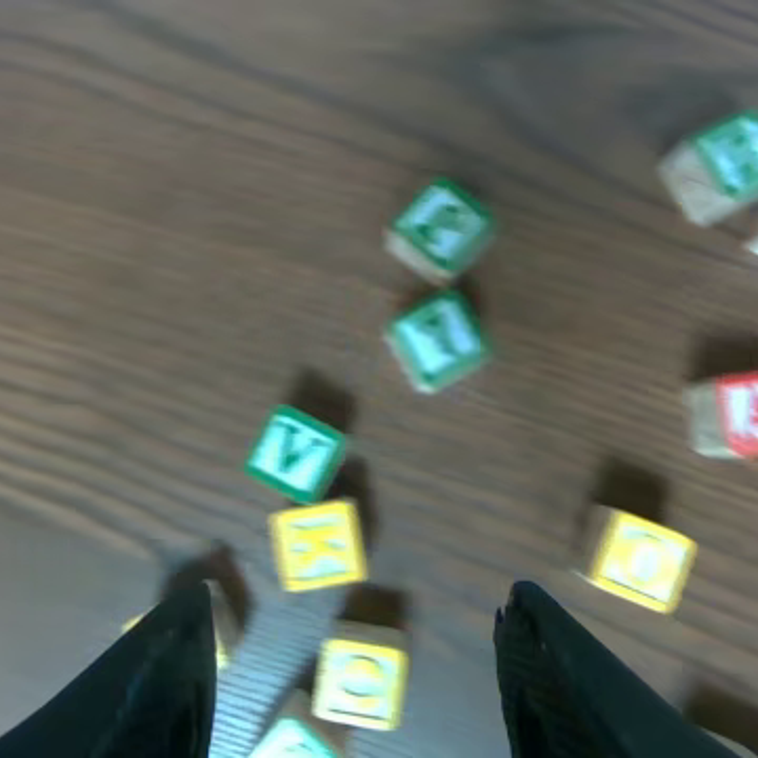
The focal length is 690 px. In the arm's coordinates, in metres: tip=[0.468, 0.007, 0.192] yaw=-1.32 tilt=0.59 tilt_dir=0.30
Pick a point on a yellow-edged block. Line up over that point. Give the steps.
Yellow-edged block: pixel (314, 533)
Where the gripper would land: (361, 527)
Gap right in the image ≈ -0.018 m
Gap up in the image ≈ -0.003 m
Image right, in the arm's axes = (cos(yaw), sin(yaw)) = (cos(-1.32), sin(-1.32)) = (0.248, -0.969)
Image up, in the arm's axes = (-sin(yaw), cos(yaw)) = (0.969, 0.248)
Move = gap right · image right + gap up · image up = -0.018 · (0.248, -0.969) + (-0.003) · (0.969, 0.248) = (-0.007, 0.017) m
New position = tip + move = (0.468, 0.007) + (-0.007, 0.017) = (0.461, 0.024) m
Distance to move = √((-0.007)² + 0.017²) = 0.018 m
Lined up already (within 0.02 m)? 0.018 < 0.02, so yes
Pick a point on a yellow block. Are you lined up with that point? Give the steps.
Yellow block: pixel (643, 561)
Where the gripper would land: (361, 527)
Gap right in the image ≈ 0.105 m
Gap up in the image ≈ -0.010 m
Image right, in the arm's axes = (cos(yaw), sin(yaw)) = (cos(-1.32), sin(-1.32)) = (0.248, -0.969)
Image up, in the arm's axes = (-sin(yaw), cos(yaw)) = (0.969, 0.248)
Move = gap right · image right + gap up · image up = 0.105 · (0.248, -0.969) + (-0.010) · (0.969, 0.248) = (0.016, -0.104) m
New position = tip + move = (0.468, 0.007) + (0.016, -0.104) = (0.484, -0.097) m
Distance to move = √(0.016² + (-0.104)²) = 0.105 m
Lined up (within 0.02 m)? 0.105 ≥ 0.02, so no
